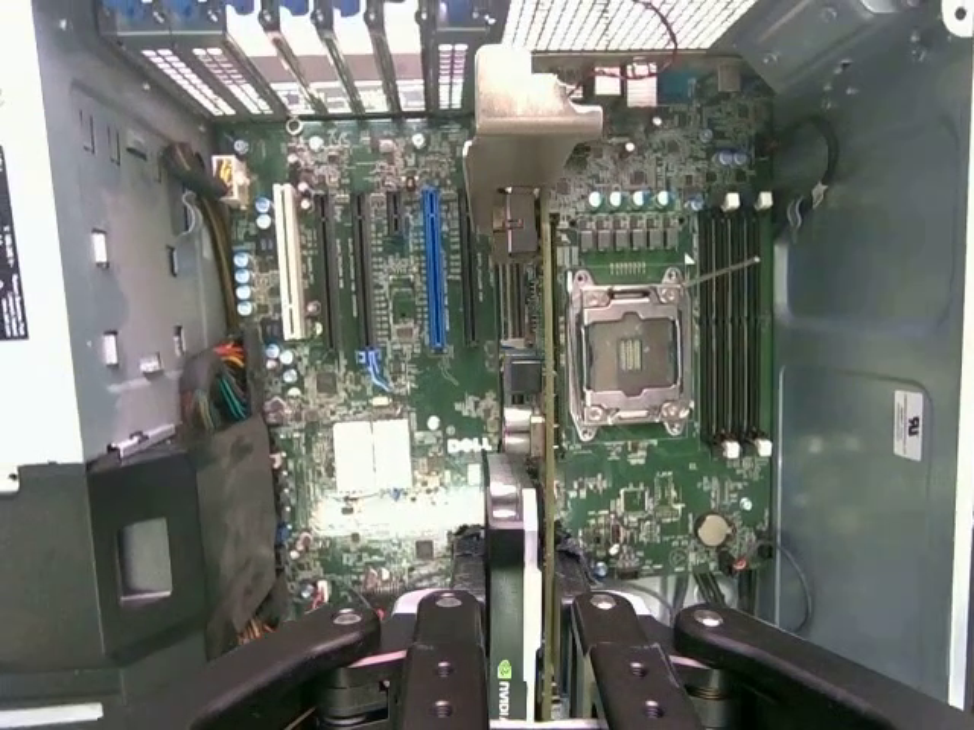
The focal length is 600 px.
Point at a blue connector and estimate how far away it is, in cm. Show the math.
Position in the image: (431, 196)
Edges: (431, 187), (438, 350)
Apparent size = sqrt((438 - 431)^2 + (350 - 187)^2) = 163 px
Physical size: about 9.2 cm
Depth = focal length * physical size / apparent size = 600 * 9.2 / 163 = 33.9 cm
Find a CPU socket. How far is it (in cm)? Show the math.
Position in the image: (630, 338)
Edges: (628, 285), (630, 424)
Apparent size = sqrt((630 - 628)^2 + (424 - 285)^2) = 139 px
Physical size: about 8.4 cm
Depth = focal length * physical size / apparent size = 600 * 8.4 / 139 = 36.3 cm
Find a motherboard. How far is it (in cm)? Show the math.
Position in the image: (390, 318)
Edges: (263, 366), (769, 314)
Apparent size = sqrt((769 - 263)^2 + (366 - 314)^2) = 509 px
Physical size: about 30.4 cm
Depth = focal length * physical size / apparent size = 600 * 30.4 / 509 = 35.8 cm
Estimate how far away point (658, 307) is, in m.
0.359
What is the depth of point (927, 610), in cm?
24.9
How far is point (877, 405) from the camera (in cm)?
28.4
